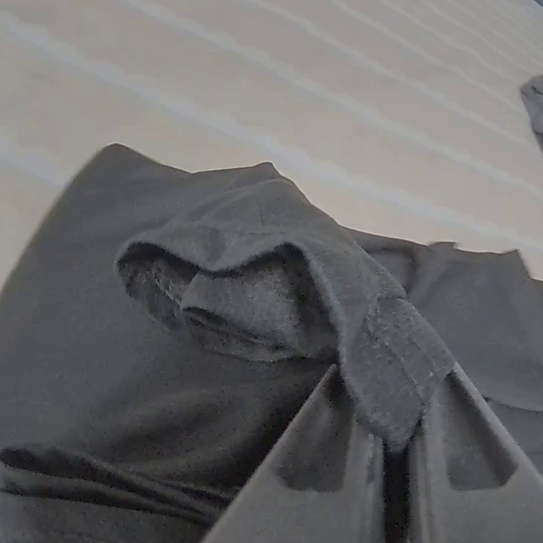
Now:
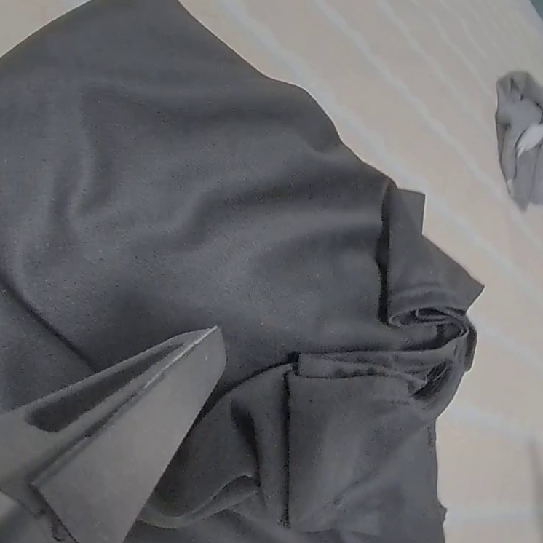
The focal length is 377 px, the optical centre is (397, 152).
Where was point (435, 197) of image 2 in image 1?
[523, 240]
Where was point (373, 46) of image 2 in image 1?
[433, 136]
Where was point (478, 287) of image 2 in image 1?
out of view
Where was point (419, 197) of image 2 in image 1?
[519, 251]
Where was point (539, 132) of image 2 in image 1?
out of view
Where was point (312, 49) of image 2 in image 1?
[401, 172]
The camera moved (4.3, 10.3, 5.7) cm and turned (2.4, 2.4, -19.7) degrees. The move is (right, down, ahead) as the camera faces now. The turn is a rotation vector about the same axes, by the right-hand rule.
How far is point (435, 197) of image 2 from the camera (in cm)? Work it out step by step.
Same point in image 1: (523, 240)
Lens distortion: small
Without the rotation = (523, 240) rotated by (-2.4, -2.4, 19.7) degrees = (468, 290)
Parallax in y = 290 - 197 = 93 px
Pixels from centre = 290 - 152 = 138 px
Depth = (focal length * move down - pixels from centre * move ahead) / parallax = (377 * 10.3 - 138 * 5.7) / 93 = (3883.1 - 786.6) / 93 = 3096.5 / 93 = 33.3 cm
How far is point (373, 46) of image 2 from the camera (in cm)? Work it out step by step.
Same point in image 1: (433, 136)
Lens distortion: small
Without the rotation = (433, 136) rotated by (-2.4, -2.4, 19.7) degrees = (418, 162)
Parallax in y = 162 - 46 = 116 px
Pixels from centre = 162 - 152 = 10 px
Depth = (focal length * move down - pixels from centre * move ahead) / parallax = (377 * 10.3 - 10 * 5.7) / 116 = (3883.1 - 57) / 116 = 3826.1 / 116 = 33.0 cm
